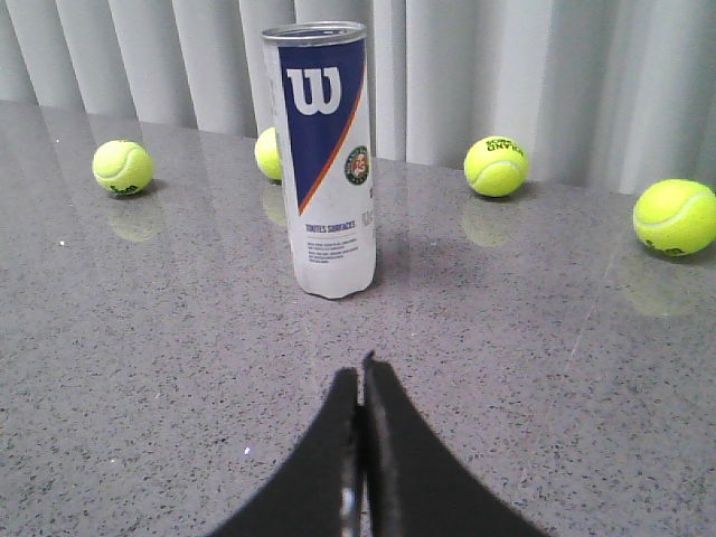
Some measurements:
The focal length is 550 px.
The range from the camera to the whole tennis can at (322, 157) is 0.394 meters.
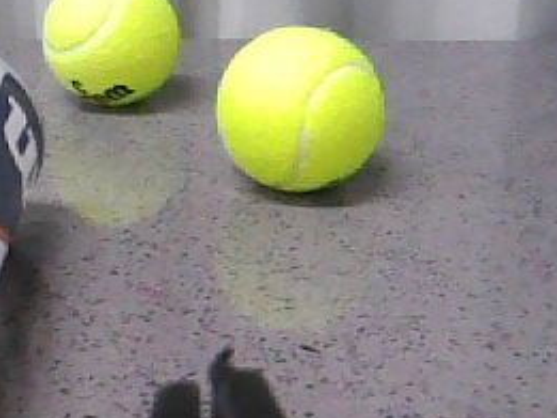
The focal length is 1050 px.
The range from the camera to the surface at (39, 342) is 0.322 meters.
